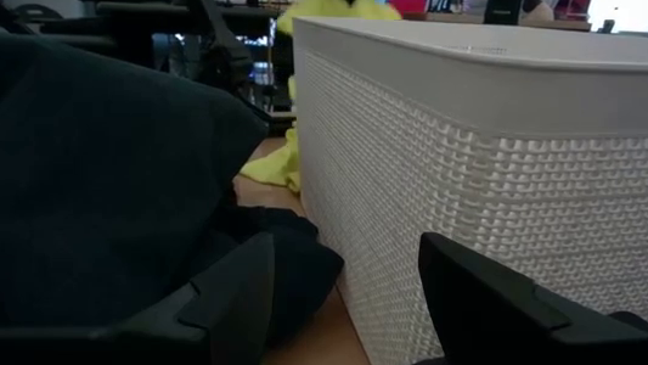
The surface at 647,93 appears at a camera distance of 13 centimetres.
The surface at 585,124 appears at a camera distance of 14 centimetres.
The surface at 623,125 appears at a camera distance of 14 centimetres.
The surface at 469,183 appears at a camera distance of 15 centimetres.
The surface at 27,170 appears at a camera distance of 21 centimetres.
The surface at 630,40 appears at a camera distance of 37 centimetres.
